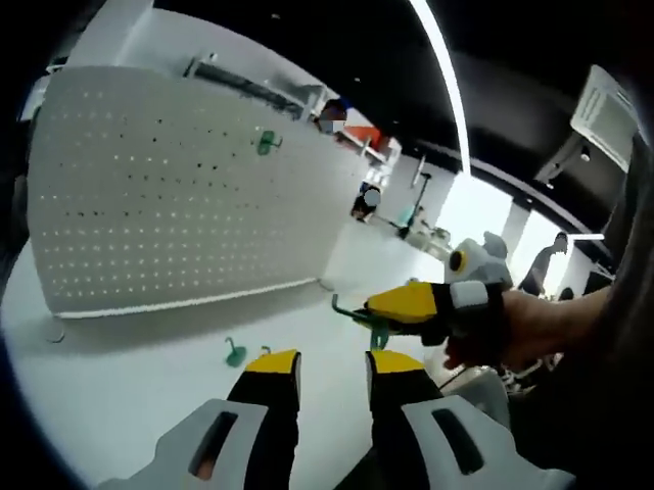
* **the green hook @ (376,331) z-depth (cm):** 15
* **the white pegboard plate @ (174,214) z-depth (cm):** 26
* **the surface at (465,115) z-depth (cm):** 246
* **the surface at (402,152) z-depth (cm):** 509
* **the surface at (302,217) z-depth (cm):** 48
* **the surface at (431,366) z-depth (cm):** 43
